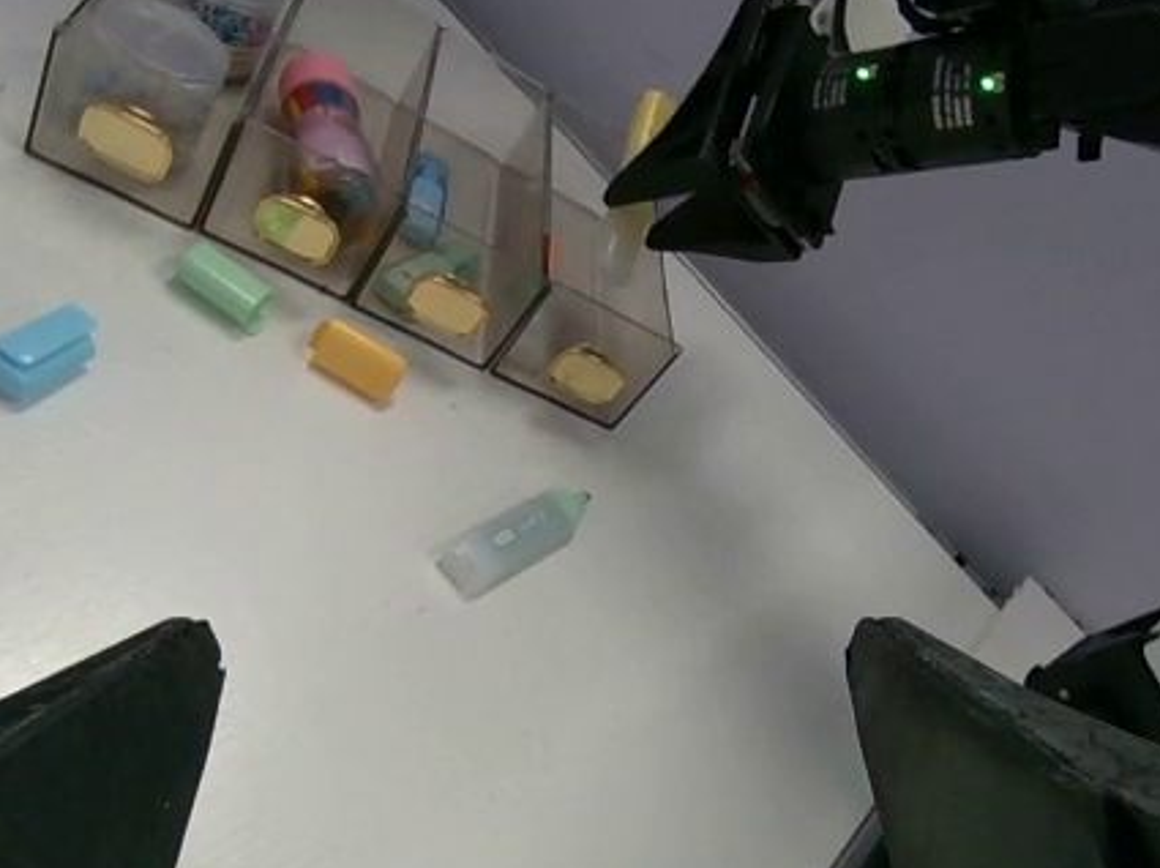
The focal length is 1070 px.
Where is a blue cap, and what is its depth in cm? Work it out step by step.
Position in the image: (34, 358)
Edge pixels: (22, 329), (58, 386)
Apparent span = sqrt((58 - 22)^2 + (386 - 329)^2) = 67 px
True span ≈ 2.4 cm
Distance = focal length * true span / apparent span = 1070 * 2.4 / 67 = 38.3 cm
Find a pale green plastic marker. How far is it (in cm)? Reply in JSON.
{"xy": [539, 528], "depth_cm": 49.3}
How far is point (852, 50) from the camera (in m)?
0.48
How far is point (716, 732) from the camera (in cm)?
48.7
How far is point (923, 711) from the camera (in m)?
0.12
